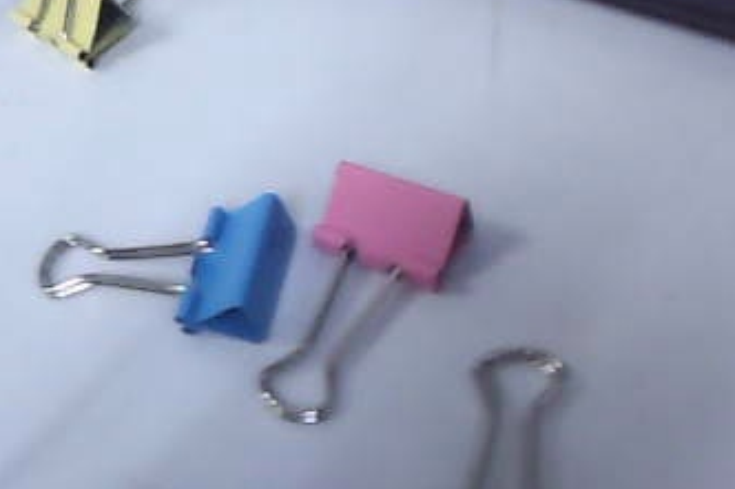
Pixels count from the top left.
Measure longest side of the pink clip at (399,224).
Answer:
2.5cm.
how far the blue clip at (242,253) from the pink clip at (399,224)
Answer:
2.8cm.
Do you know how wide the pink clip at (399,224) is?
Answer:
1.6cm.
